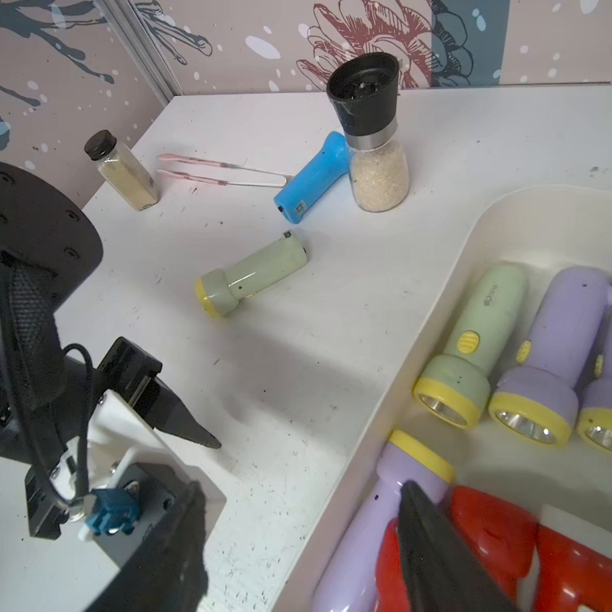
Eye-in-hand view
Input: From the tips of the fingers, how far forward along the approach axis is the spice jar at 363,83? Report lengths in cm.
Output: 28.8 cm
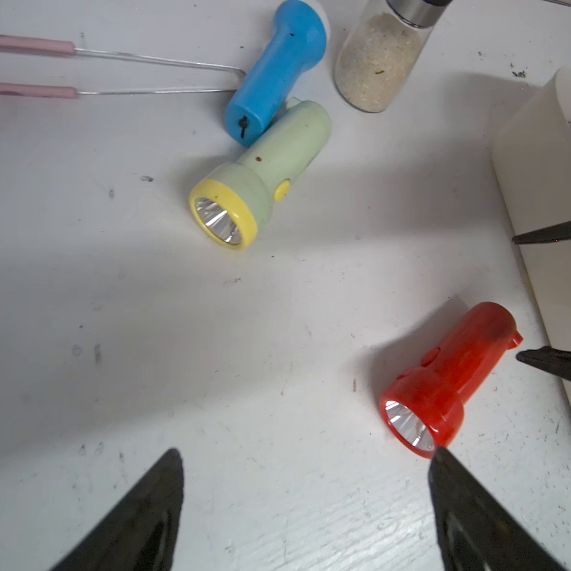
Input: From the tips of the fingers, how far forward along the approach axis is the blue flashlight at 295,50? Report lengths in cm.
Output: 22.4 cm
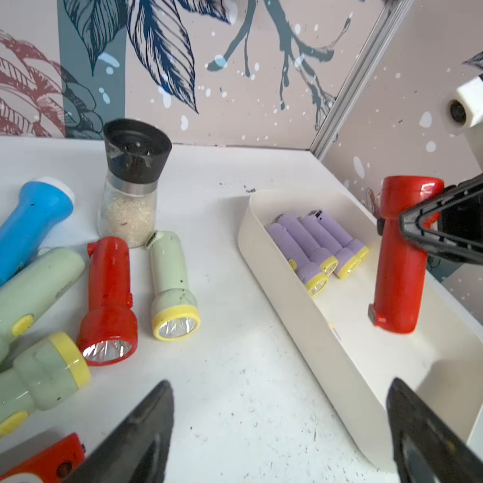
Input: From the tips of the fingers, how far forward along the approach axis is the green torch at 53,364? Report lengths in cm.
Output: 7.1 cm
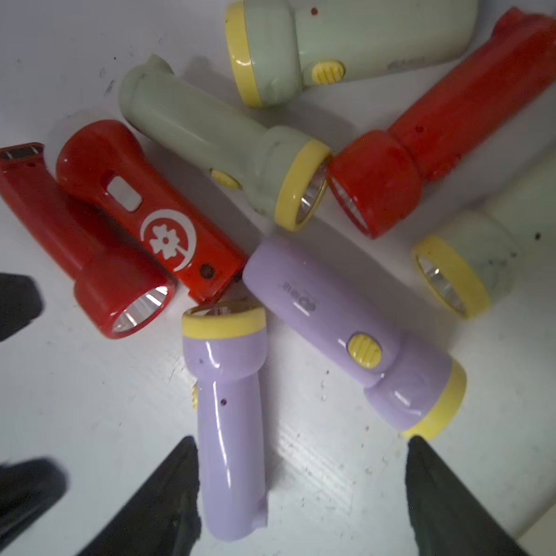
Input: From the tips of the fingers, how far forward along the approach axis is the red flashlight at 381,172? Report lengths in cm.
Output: 8.4 cm
